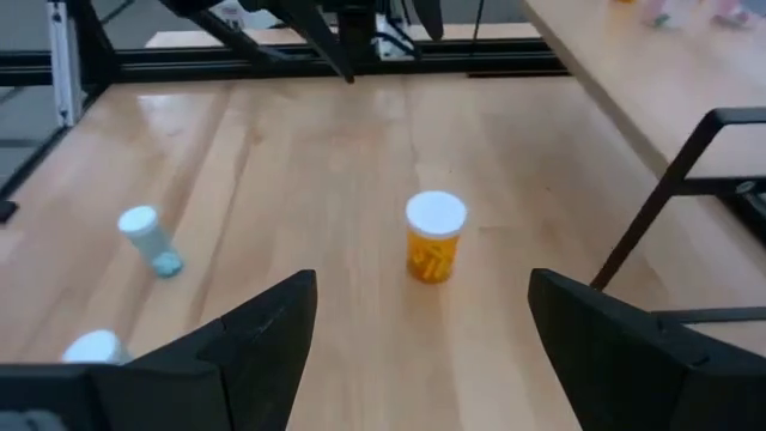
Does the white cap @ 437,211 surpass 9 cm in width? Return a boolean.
false
